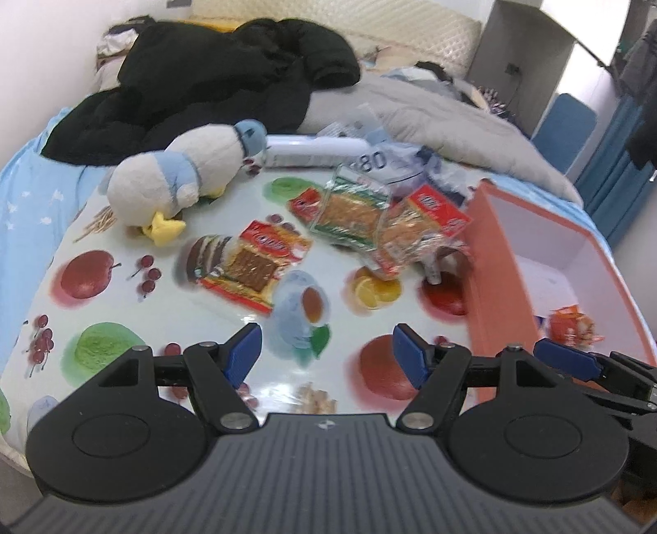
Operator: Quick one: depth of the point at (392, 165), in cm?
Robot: Depth: 52.9 cm.
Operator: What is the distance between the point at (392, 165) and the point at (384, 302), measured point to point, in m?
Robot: 0.266 m or so.
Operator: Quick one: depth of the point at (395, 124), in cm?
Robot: Somewhere near 69.2 cm.
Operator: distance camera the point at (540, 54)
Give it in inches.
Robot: Roughly 52.4 in.
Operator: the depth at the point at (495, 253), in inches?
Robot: It's 14.4 in away.
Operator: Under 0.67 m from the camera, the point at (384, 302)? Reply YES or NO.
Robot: YES.
